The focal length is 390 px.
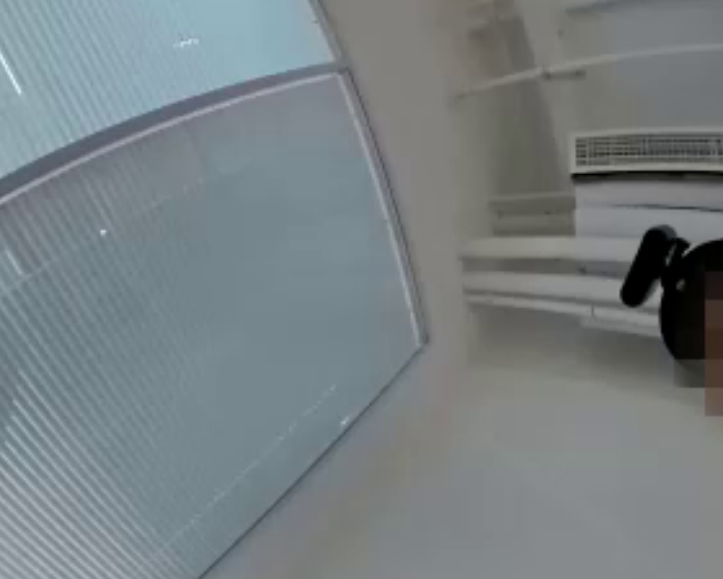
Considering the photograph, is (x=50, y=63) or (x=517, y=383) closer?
(x=50, y=63)

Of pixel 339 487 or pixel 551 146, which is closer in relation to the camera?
pixel 339 487

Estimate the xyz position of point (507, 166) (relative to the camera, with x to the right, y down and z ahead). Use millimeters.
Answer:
(705, -599, 1975)

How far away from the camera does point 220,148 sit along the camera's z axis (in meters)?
0.838

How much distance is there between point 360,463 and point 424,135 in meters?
1.148

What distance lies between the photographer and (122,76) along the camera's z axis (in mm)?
673

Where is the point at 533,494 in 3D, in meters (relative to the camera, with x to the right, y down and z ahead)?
(0.601, 0.630, 1.179)

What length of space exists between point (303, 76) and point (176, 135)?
42.5cm

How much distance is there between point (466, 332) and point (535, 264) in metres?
0.394

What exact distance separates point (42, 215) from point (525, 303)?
167.0 centimetres

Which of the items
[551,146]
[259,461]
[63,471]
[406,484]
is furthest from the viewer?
[551,146]

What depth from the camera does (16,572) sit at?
0.426 meters

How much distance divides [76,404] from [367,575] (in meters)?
0.974

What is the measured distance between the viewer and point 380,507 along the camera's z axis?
46.71 inches

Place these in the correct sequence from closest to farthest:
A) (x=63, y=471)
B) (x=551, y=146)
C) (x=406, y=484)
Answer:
(x=63, y=471), (x=406, y=484), (x=551, y=146)

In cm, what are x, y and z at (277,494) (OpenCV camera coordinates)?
(-20.9, 55.2, 93.9)

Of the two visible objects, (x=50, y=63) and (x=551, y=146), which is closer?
(x=50, y=63)

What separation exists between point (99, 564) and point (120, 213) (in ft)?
2.485

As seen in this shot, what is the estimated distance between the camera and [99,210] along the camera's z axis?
2.076ft

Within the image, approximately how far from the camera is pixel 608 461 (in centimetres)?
123.9

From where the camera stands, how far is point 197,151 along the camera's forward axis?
794 mm

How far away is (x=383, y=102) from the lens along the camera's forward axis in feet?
4.180

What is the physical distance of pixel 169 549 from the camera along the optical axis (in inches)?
27.28
